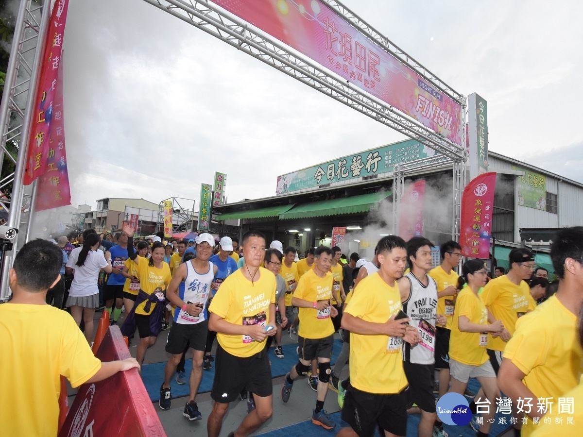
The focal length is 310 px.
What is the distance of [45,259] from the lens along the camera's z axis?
176 cm

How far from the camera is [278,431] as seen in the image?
3.46 metres

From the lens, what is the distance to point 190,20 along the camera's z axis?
4.84m

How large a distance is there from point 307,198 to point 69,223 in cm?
1044

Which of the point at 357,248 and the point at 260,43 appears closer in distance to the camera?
the point at 260,43

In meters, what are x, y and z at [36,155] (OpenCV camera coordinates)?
(-3.21, -0.79, 3.94)

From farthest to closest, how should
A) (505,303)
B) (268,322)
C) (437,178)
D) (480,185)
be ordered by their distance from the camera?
(437,178) > (480,185) > (505,303) > (268,322)

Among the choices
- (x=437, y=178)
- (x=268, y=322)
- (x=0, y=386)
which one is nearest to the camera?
(x=0, y=386)

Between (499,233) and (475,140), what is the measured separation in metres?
6.68

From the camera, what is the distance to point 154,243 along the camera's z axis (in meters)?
4.87

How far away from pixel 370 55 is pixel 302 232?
1186 centimetres

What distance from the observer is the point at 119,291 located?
640 centimetres

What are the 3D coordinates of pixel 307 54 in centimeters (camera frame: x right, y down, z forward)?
(30, -307, 588)

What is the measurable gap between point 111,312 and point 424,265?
7.28m

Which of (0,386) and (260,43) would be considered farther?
(260,43)

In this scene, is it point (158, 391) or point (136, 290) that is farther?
point (136, 290)

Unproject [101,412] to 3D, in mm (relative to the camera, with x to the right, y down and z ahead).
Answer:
(-1060, 1084, 1748)

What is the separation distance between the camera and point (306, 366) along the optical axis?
13.4ft

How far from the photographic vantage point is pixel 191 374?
11.8 ft

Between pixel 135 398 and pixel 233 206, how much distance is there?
68.4ft

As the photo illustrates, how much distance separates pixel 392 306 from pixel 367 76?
5.86 metres

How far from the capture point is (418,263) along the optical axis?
3.10 m

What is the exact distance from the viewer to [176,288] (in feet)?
12.6
